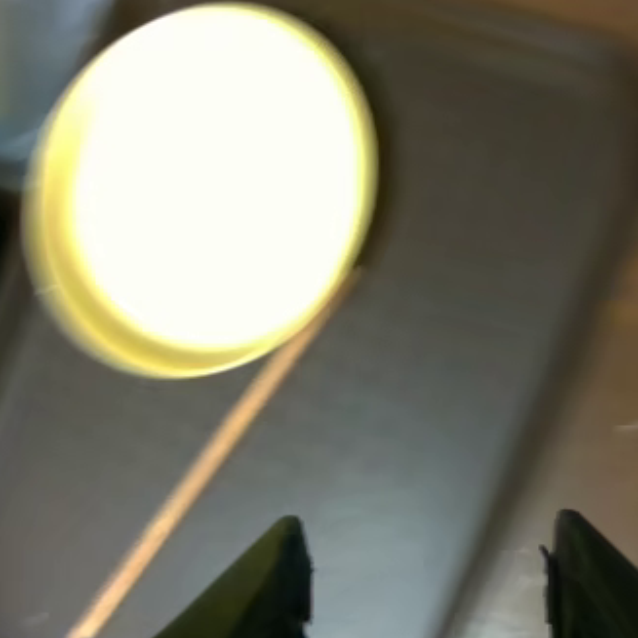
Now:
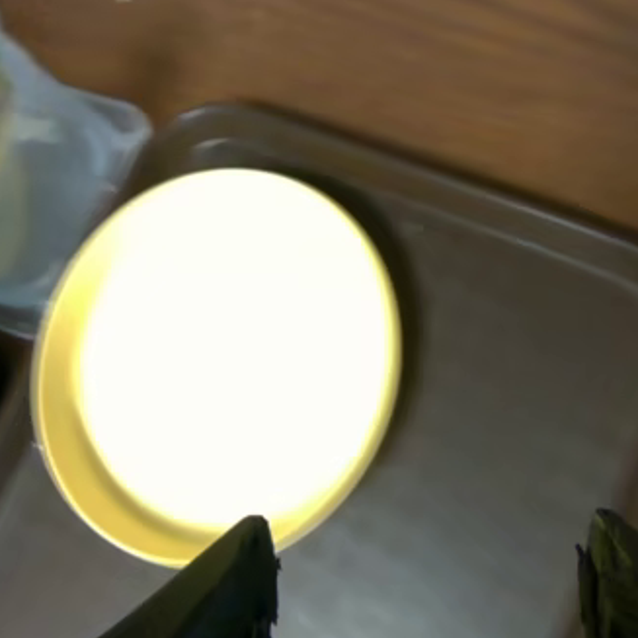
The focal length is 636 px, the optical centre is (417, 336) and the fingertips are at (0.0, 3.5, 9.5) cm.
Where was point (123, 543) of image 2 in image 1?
[128, 369]
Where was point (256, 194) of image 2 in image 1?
[234, 28]
